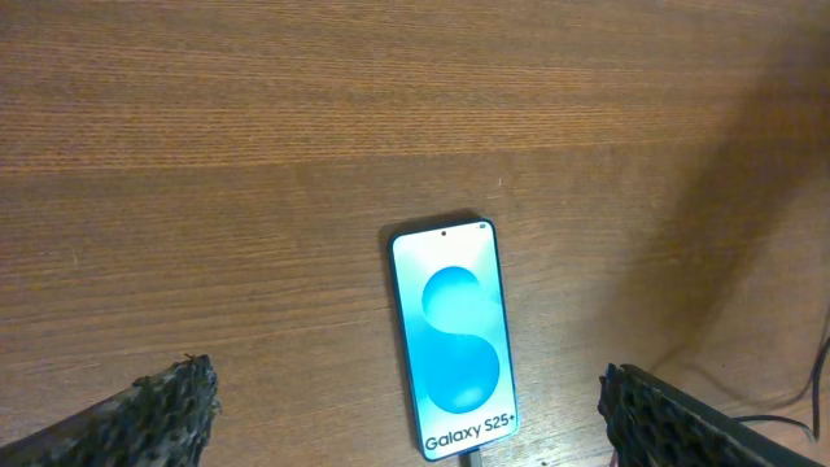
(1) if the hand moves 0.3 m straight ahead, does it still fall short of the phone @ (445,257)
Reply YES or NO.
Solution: NO
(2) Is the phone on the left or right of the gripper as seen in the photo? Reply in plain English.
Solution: My answer: right.
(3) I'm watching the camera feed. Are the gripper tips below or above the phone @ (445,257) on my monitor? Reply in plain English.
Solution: The gripper tips appear below the phone @ (445,257) in the image.
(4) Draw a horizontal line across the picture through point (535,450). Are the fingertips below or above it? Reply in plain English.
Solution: The fingertips appear above point (535,450) in the picture.
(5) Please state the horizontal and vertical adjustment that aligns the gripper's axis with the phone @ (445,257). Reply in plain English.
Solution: Go 0.020 m right and 0.067 m down.
